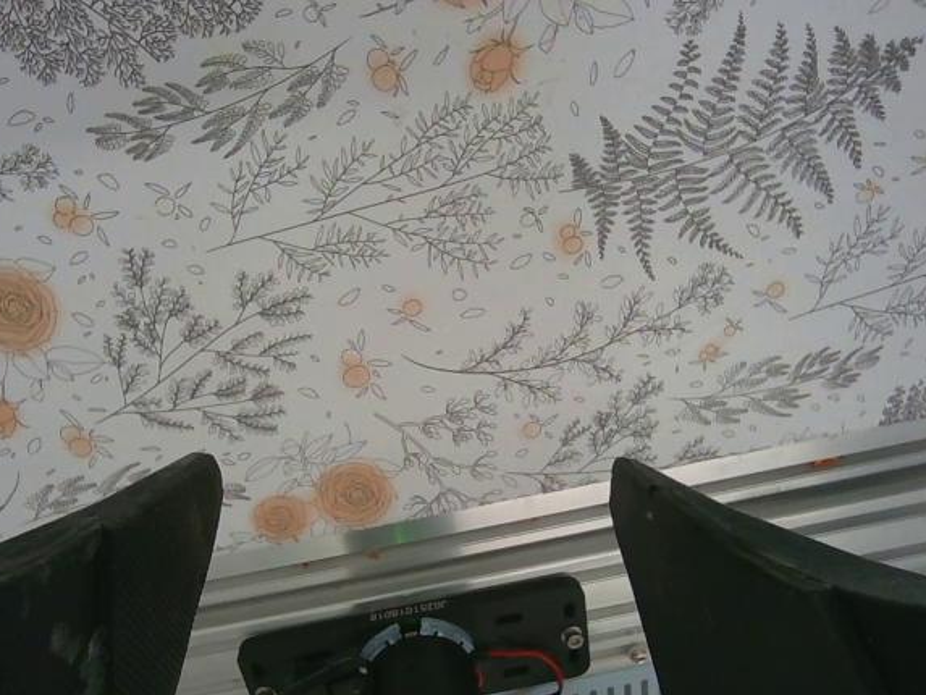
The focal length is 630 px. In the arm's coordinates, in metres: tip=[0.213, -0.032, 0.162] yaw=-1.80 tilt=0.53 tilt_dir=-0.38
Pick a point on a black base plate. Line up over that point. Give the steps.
Black base plate: at (527, 614)
Going straight down, the gripper lands at: (387, 317)
Error right in the image ≈ 0.075 m
Error up in the image ≈ -0.171 m
Image right, in the arm's axes = (cos(yaw), sin(yaw)) = (cos(-1.80), sin(-1.80)) = (-0.227, -0.974)
Image up, in the arm's axes = (-sin(yaw), cos(yaw)) = (0.974, -0.227)
Move = error right × image right + error up × image up = 0.075 × (-0.227, -0.974) + (-0.171) × (0.974, -0.227) = (-0.184, -0.034) m
New position = tip + move = (0.213, -0.032) + (-0.184, -0.034) = (0.029, -0.066) m
Length of the move = √((-0.184)² + (-0.034)²) = 0.187 m
Lined up to begin with (within 0.02 m)? 0.187 ≥ 0.02, so no
